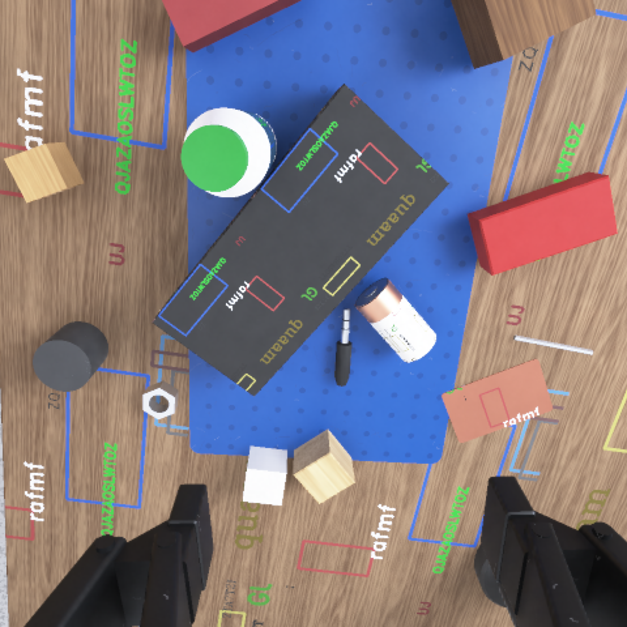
Measured from the fingertips, the plug near (344,352) is twenty-seven centimetres away.
The axial distance from the jaws to the block near (323,466) is twenty-three centimetres.
Measured sideways from the fingers, the position of the block near (544,222) is sixteen centimetres to the right.
